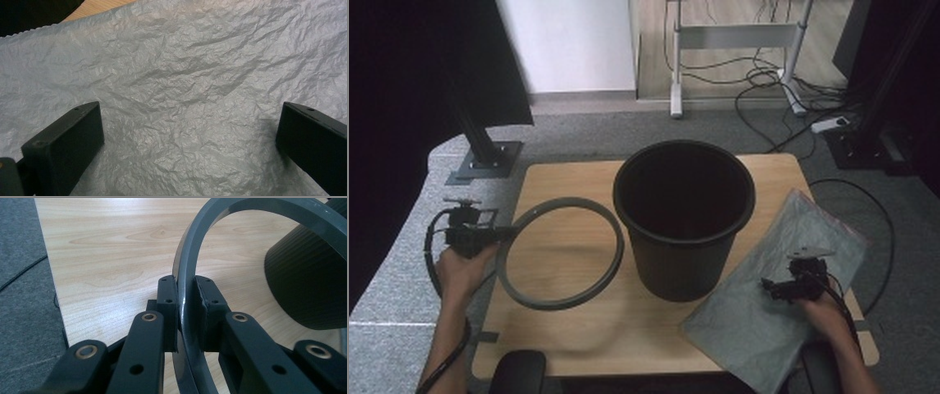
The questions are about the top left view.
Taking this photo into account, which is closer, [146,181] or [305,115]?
[305,115]

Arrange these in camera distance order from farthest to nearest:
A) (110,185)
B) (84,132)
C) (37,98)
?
(37,98)
(110,185)
(84,132)

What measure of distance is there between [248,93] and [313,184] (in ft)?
0.217

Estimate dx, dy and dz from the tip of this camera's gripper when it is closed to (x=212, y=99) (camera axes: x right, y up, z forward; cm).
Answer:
(2.1, 0.8, 2.1)

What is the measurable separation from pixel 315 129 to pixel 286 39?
0.102 metres

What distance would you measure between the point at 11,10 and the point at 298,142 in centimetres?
23.8

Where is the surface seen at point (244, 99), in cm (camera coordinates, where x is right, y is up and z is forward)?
(5.4, -0.1, 13.4)

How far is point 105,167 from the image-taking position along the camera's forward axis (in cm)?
10.4

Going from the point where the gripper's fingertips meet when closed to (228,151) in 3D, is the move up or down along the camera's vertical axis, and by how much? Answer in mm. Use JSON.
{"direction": "down", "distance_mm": 28}

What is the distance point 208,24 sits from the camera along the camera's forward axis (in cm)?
15.0

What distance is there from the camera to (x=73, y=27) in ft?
0.502

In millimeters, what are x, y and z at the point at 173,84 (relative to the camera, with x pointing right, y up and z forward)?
(1, 10, 132)

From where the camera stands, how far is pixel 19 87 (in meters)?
0.136

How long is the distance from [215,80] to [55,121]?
0.346ft

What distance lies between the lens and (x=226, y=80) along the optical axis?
135mm

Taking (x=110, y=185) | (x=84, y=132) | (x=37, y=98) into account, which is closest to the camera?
(x=84, y=132)

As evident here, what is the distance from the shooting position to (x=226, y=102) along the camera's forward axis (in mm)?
134

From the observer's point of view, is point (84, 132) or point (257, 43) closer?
point (84, 132)

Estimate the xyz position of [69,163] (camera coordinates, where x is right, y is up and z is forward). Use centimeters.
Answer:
(-3.8, -2.4, 6.5)

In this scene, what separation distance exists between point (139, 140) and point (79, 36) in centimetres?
10.0

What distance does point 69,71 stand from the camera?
0.138m

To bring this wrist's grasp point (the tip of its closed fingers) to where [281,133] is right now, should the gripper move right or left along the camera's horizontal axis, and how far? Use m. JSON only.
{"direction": "right", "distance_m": 0.049}

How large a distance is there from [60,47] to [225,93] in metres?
0.138

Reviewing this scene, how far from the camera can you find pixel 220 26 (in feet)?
0.489

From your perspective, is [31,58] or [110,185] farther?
[31,58]

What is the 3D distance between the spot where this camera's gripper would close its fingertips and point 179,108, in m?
0.019

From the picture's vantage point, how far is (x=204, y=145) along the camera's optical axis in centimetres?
12.2
